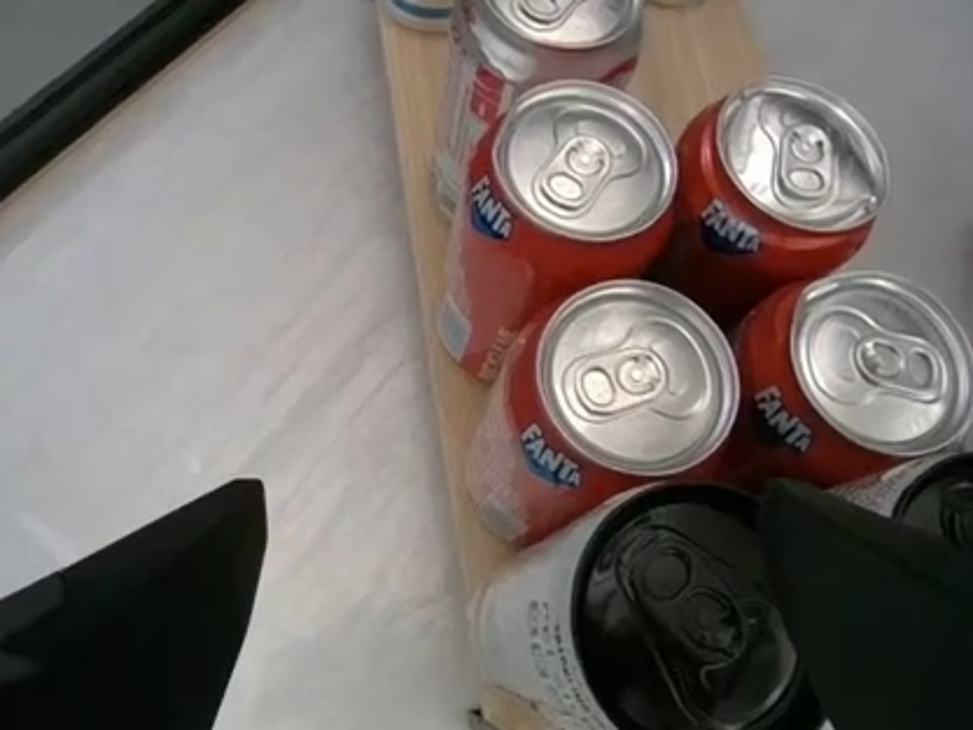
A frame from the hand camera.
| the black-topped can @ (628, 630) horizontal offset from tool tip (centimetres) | right 2.7 |
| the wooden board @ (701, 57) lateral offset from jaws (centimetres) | right 12.6 |
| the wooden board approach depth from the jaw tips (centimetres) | 32.8 |
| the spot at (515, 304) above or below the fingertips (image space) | above |
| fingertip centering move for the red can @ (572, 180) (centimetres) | right 2.8 / up 3.5 |
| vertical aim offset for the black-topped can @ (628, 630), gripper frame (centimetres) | down 3.9 |
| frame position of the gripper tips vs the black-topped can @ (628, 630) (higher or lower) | higher |
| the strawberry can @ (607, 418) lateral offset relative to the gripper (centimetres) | right 3.3 |
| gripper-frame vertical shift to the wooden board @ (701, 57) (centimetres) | up 7.9 |
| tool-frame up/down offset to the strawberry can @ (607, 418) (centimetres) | down 2.0 |
